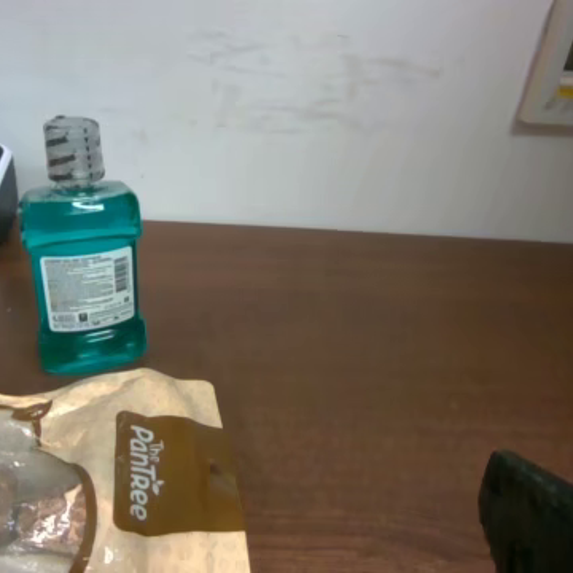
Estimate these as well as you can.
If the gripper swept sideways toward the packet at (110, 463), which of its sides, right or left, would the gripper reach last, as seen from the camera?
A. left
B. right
A.
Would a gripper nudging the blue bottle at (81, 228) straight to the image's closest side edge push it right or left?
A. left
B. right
A.
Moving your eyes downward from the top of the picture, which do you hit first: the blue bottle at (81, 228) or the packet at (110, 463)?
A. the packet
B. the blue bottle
B.
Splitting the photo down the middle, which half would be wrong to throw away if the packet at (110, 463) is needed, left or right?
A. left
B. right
A.
